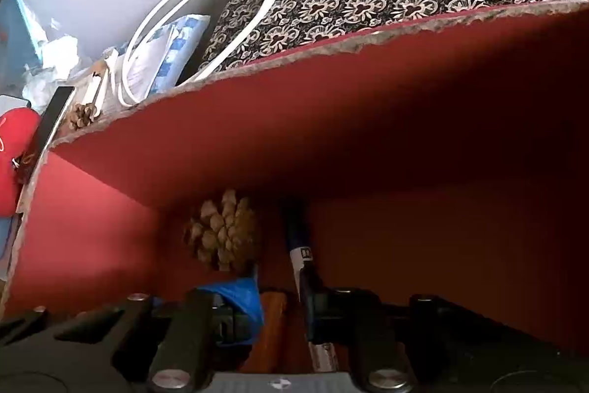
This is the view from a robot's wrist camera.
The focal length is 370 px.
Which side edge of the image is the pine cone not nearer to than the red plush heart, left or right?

Left.

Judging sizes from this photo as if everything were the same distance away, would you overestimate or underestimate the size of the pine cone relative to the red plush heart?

Overestimate.

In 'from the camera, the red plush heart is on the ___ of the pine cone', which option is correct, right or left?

Left.

